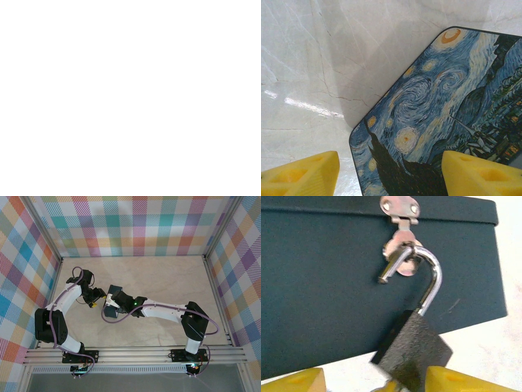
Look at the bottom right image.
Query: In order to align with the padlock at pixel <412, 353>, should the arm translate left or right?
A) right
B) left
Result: A
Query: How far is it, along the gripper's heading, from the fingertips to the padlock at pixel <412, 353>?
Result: 0.9cm
